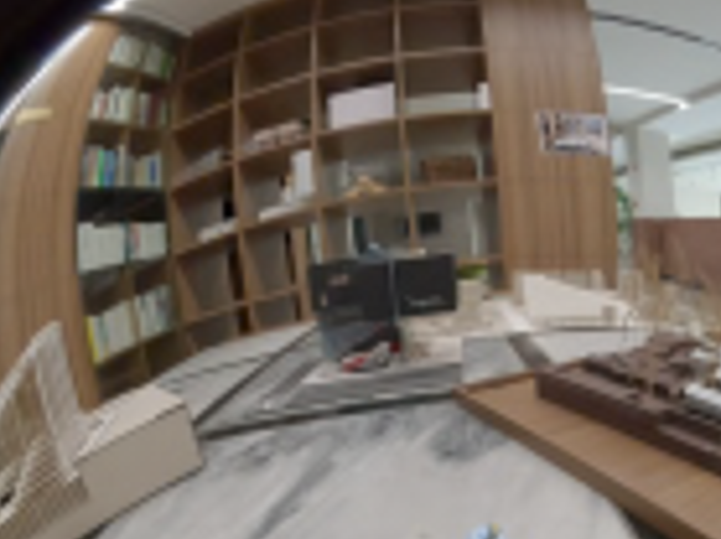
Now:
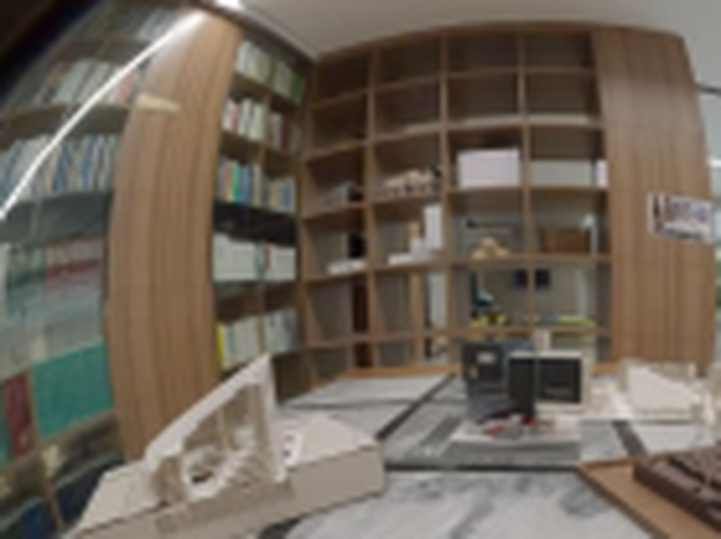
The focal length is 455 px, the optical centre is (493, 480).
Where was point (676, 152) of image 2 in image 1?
[565, 70]
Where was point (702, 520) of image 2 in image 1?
[652, 444]
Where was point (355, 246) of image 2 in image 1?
[227, 210]
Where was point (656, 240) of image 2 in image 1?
[546, 158]
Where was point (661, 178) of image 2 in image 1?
[550, 97]
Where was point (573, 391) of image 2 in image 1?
[446, 298]
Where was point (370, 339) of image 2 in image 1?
[248, 302]
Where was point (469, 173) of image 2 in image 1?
[340, 114]
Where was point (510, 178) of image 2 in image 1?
[385, 113]
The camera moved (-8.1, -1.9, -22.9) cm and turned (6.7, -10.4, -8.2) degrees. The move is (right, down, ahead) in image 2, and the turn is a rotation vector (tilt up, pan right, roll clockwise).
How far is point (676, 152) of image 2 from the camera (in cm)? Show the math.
Match in image 1: (565, 70)
Lens distortion: too large to triangulate
Estimated depth ≈ 224.4 cm
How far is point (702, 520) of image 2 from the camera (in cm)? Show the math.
Match in image 1: (652, 444)
Lens distortion: too large to triangulate
Estimated depth ≈ 61.0 cm
